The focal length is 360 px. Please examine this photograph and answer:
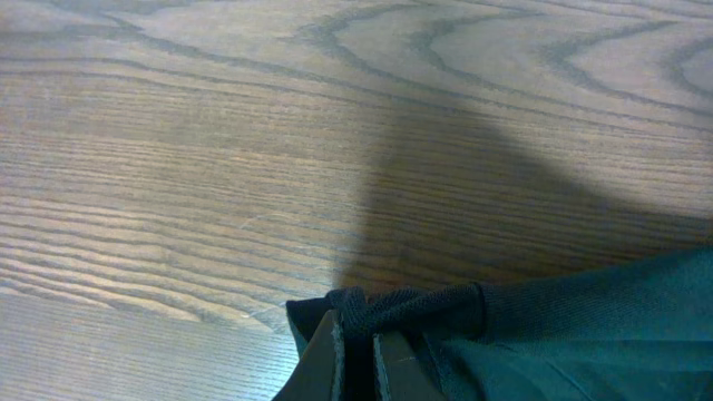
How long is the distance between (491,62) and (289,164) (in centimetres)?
19.0

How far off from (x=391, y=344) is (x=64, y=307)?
34.4 centimetres

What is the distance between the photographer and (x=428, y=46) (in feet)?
1.011

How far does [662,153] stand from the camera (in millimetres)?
281

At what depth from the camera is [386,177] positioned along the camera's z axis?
0.294 meters

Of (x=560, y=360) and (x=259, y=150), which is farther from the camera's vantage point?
(x=259, y=150)

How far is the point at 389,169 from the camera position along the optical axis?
0.968ft

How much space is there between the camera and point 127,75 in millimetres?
325

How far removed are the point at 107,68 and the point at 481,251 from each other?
1.199 feet

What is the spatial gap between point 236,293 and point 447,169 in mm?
196

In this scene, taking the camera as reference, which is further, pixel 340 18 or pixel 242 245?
pixel 340 18

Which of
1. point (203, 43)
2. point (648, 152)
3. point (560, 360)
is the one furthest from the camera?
point (203, 43)

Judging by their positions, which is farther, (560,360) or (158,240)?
(158,240)

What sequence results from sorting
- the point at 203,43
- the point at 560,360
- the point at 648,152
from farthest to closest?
the point at 203,43 → the point at 648,152 → the point at 560,360

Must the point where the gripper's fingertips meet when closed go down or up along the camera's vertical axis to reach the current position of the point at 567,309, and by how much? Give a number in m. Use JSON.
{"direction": "down", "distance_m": 0.039}

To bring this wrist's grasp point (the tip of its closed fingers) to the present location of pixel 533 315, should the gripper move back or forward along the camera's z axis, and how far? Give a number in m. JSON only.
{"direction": "forward", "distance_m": 0.152}

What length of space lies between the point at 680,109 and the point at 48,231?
53.3 cm

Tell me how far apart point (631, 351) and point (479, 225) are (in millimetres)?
132

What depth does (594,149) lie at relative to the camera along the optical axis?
11.25 inches

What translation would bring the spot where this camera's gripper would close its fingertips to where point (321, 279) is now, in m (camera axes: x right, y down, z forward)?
(-0.029, 0.028, 0.191)

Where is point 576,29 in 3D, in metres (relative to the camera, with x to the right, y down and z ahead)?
(0.182, -0.144, 0.301)

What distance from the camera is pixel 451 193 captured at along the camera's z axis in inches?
11.37

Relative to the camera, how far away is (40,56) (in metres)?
0.334

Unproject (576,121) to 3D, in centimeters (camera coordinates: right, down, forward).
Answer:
(17.5, -6.4, 29.0)

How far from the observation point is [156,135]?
0.314 m

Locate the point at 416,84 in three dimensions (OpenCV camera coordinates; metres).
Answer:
(0.047, -0.098, 0.304)

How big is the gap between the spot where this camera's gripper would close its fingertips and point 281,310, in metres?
0.206
